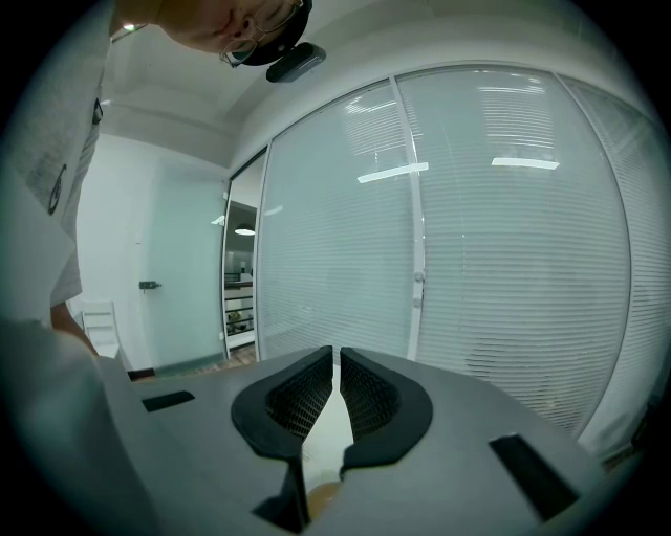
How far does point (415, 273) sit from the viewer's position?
589mm

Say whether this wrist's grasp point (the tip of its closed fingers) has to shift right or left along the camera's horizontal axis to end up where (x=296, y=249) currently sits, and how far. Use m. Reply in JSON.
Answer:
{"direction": "left", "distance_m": 0.238}

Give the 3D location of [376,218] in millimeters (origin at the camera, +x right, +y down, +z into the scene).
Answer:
(192, -225, 700)

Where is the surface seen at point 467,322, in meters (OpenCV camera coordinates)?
(0.494, 0.211, 0.473)

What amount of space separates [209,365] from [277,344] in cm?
136.2

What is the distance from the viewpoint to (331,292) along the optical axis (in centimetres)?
81.3

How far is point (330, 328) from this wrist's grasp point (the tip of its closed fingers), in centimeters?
75.1

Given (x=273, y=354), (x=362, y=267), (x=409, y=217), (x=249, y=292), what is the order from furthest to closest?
1. (x=249, y=292)
2. (x=273, y=354)
3. (x=362, y=267)
4. (x=409, y=217)

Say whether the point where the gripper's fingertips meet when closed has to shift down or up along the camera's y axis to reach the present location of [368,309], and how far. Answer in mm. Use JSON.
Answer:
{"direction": "down", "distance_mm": 143}

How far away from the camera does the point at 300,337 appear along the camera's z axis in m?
0.924

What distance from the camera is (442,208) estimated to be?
546mm

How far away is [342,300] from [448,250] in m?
0.524

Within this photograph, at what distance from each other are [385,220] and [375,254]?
16.3 cm

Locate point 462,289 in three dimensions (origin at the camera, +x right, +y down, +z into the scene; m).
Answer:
(0.477, 0.085, 0.494)

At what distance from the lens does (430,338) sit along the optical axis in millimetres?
541

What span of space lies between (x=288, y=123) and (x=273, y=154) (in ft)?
1.027

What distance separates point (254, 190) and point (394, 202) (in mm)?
1979

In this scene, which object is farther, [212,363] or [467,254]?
[212,363]

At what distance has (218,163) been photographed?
1.568 meters

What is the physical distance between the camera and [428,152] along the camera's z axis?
0.568m

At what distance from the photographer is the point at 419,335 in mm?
555

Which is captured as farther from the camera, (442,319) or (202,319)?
(202,319)

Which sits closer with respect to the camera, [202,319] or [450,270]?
[450,270]

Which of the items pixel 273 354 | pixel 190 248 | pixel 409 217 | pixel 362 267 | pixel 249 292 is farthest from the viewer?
pixel 249 292

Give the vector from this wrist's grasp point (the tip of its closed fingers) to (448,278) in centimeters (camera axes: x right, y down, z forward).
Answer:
(43.8, -0.6, 42.1)

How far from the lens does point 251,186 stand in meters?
1.823

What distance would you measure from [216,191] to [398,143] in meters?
2.080
